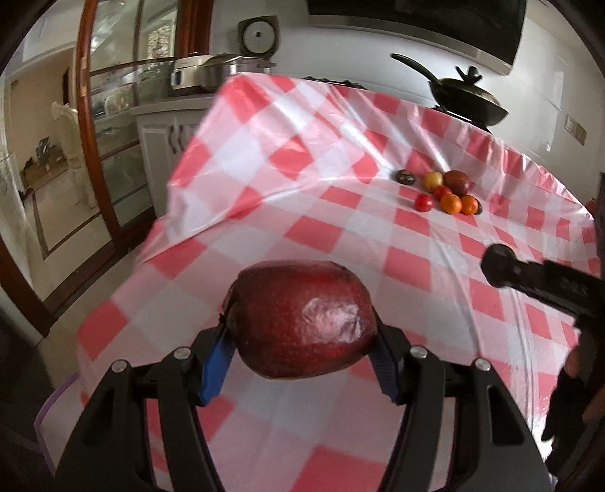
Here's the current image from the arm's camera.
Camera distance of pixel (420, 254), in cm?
25.6
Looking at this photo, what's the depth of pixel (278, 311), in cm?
7.9
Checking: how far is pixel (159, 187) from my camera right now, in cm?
103.1
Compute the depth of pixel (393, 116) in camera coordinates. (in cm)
40.8
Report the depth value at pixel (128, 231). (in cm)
114.8
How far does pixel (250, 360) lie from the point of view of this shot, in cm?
8.1
